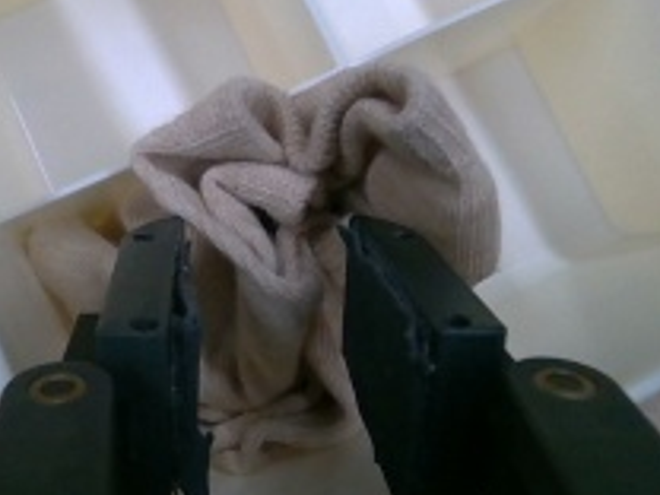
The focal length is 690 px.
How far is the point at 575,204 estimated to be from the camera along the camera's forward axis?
0.180m

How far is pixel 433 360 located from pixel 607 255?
117mm

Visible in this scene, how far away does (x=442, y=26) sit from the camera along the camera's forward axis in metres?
0.129

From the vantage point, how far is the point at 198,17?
16.4cm

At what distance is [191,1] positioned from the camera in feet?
0.537

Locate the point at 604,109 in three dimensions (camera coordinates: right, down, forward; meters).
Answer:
(0.060, -0.031, 0.166)

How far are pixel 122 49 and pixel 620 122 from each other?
0.114 meters

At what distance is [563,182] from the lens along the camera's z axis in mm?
180

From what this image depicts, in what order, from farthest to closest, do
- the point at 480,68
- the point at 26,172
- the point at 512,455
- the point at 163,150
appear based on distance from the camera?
the point at 480,68
the point at 26,172
the point at 163,150
the point at 512,455

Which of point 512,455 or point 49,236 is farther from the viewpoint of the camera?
point 49,236

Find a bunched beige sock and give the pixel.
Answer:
[315, 217]

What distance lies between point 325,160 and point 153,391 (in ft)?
0.138

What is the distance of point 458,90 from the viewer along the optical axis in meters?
0.177

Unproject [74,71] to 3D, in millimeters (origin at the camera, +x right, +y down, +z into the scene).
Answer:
(-61, -42, 155)

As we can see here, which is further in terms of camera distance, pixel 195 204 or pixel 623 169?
pixel 623 169

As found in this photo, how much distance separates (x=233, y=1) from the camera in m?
0.158

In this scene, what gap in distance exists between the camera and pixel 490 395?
7.4cm

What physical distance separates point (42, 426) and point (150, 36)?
12.3cm
